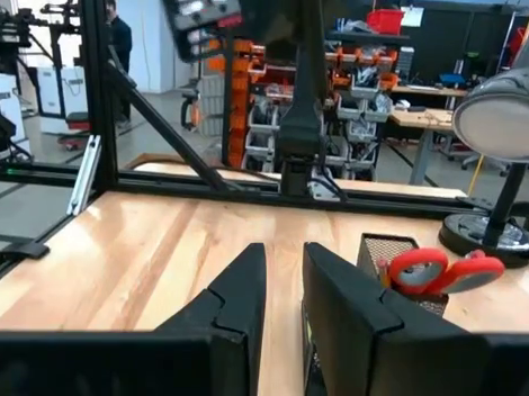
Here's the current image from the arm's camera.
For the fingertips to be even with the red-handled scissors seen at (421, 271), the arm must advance 131 mm.
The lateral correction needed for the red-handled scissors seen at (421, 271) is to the right.
